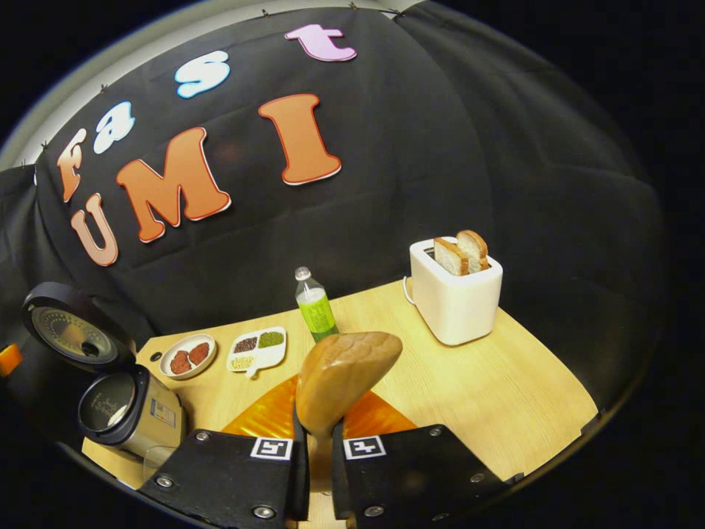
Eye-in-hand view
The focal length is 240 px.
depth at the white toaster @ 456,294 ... 0.36 m.
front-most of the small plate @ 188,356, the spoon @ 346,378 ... The spoon.
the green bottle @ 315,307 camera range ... 0.46 m.
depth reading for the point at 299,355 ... 0.50 m.
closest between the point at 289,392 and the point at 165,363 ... The point at 289,392.
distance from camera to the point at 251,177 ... 0.58 m.
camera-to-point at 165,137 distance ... 0.45 m.
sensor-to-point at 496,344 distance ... 0.38 m.
